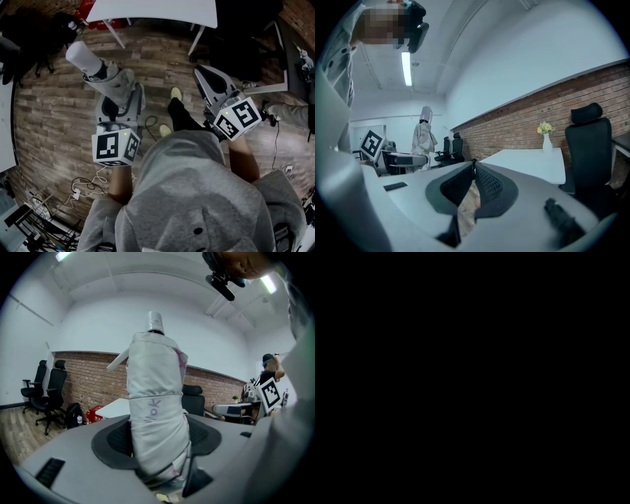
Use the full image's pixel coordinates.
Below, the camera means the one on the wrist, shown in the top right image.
Compute the depth of point (414, 113) in camera coordinates.
(1) 4.25m
(2) 2.50m
(3) 1.47m
-> (2) 2.50m
So how far away from us is point (531, 72) in this picture?
(1) 0.60m
(2) 0.29m
-> (1) 0.60m
Compare point (429, 87) with point (493, 69): which one is closer to the camera?
(1) point (493, 69)
(2) point (429, 87)
-> (1) point (493, 69)
